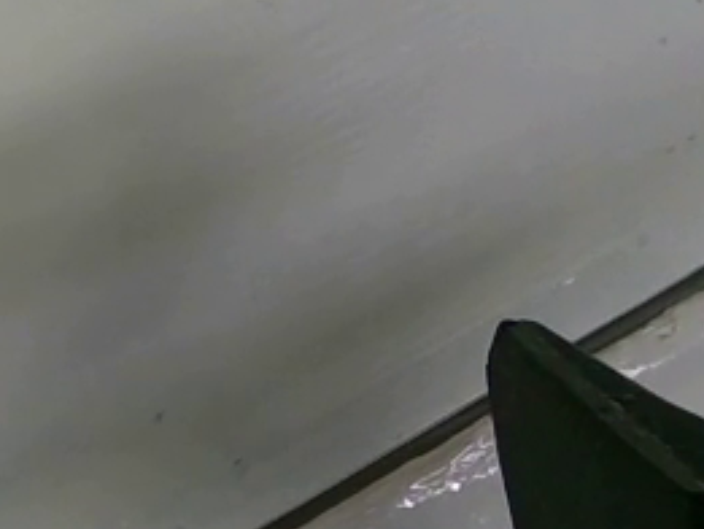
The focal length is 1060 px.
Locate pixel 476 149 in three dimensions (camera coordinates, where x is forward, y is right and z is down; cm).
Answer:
(26.2, 3.0, -2.8)

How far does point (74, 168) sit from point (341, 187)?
2.46 inches

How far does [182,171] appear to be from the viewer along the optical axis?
0.234 meters

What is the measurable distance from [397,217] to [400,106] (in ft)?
0.086

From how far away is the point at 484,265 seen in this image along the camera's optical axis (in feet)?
0.873

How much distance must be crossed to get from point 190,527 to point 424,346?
71 millimetres

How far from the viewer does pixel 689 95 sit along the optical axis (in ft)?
0.933

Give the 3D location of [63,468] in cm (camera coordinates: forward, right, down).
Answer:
(23.1, -6.4, 4.5)

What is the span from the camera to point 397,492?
262 millimetres

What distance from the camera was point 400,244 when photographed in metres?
0.257

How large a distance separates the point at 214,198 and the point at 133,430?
5.5cm

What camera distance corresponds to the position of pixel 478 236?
0.265 metres

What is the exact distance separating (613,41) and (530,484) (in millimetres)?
170

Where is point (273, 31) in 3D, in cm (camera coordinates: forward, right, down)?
(23.8, -1.8, -5.3)

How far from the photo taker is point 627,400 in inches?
4.41

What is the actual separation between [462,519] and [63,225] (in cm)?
12.3

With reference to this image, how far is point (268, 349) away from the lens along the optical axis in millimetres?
247

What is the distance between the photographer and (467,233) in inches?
10.37
